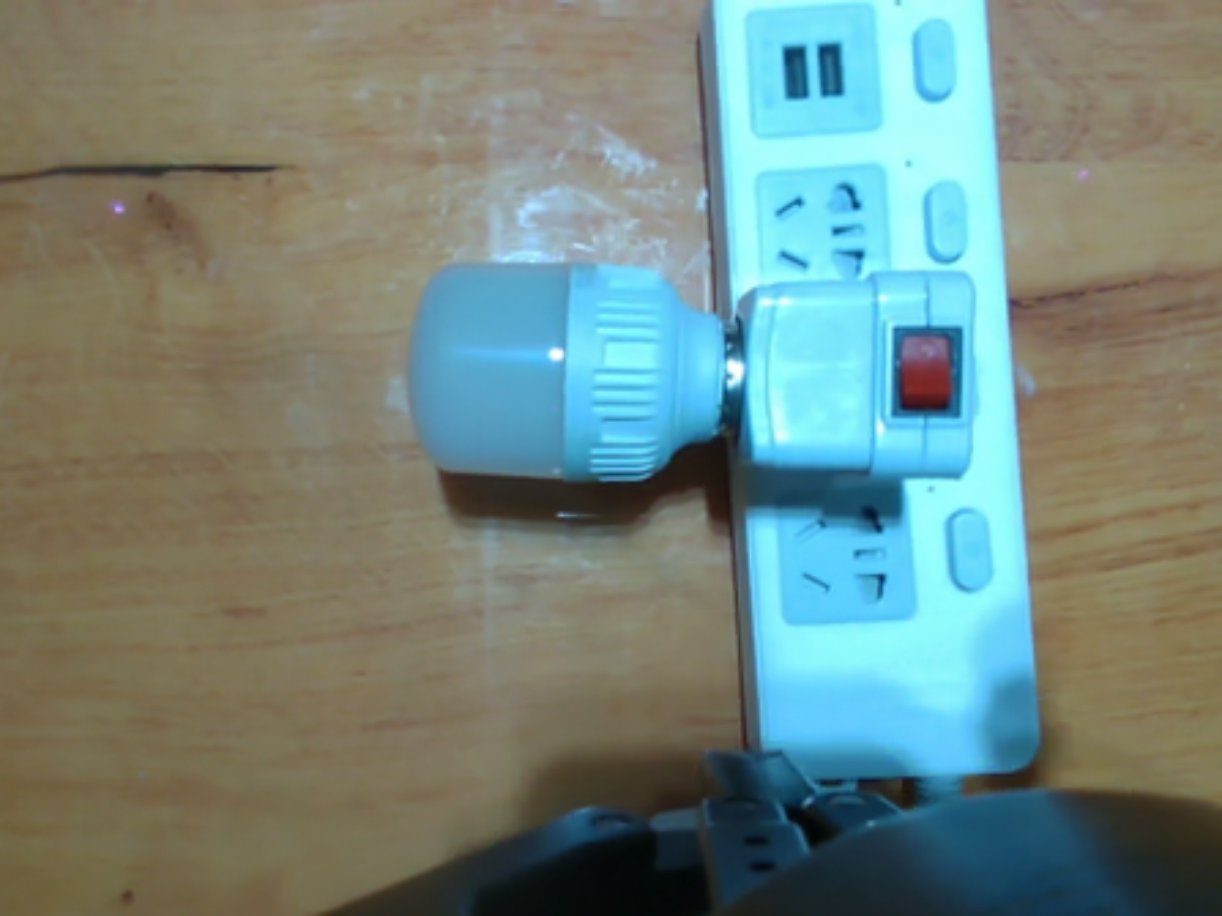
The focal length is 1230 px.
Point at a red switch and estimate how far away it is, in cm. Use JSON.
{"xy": [922, 359], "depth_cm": 25.0}
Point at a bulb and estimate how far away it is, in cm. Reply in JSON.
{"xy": [564, 356], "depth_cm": 26.0}
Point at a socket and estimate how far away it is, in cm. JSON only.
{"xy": [821, 203], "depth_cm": 31.7}
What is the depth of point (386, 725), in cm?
34.9
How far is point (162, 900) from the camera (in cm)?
34.9
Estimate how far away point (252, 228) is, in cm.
35.3
